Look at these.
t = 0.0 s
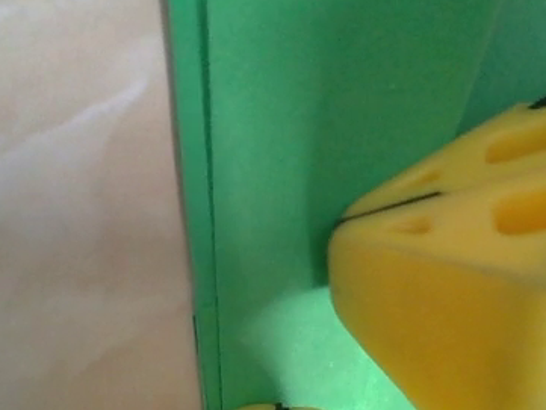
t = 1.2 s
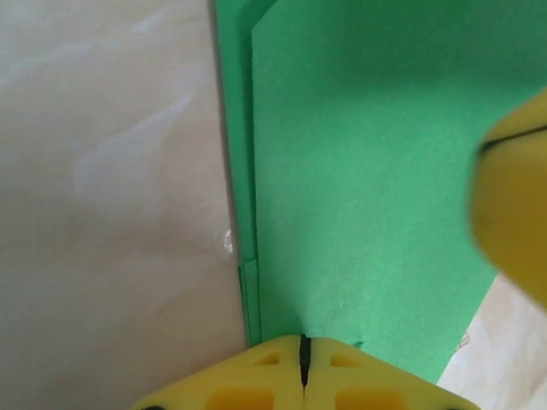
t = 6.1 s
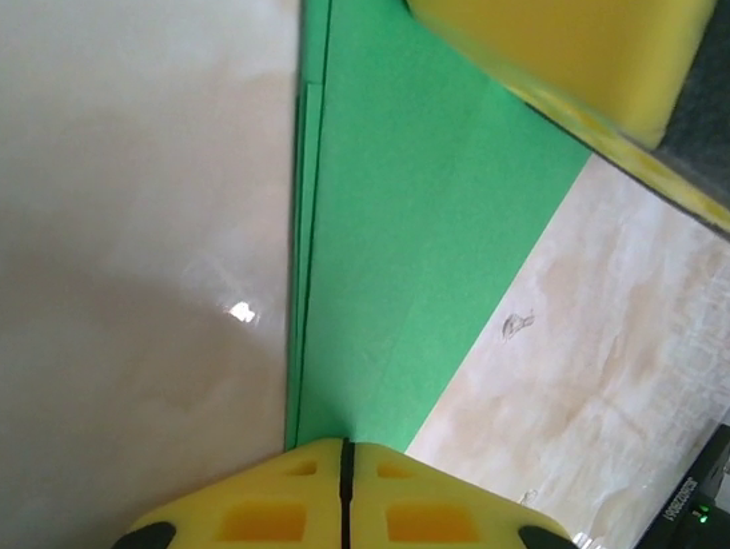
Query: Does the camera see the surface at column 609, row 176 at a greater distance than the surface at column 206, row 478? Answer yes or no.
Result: yes
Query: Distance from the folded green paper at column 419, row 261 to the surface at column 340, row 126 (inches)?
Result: 1.2
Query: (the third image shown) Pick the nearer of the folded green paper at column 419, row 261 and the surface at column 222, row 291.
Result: surface at column 222, row 291
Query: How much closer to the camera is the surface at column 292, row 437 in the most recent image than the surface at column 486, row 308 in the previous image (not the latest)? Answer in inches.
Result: 1.8
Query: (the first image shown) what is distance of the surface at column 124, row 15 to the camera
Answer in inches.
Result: 2.7
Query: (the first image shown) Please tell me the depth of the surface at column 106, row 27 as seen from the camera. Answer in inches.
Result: 2.6
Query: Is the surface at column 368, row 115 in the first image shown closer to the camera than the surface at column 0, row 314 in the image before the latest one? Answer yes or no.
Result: no
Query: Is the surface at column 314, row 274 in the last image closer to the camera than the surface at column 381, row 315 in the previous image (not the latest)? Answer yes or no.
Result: yes
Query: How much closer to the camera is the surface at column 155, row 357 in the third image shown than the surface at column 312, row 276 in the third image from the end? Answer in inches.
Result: 1.0
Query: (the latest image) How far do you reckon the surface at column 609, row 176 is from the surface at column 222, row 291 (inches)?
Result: 4.5
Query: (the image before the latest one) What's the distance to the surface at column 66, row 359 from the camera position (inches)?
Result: 2.8
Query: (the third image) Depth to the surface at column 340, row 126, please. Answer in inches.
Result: 2.9
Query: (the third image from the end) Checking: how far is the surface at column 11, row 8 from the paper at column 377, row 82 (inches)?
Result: 1.9
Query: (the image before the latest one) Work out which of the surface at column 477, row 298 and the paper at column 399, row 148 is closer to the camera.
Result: paper at column 399, row 148
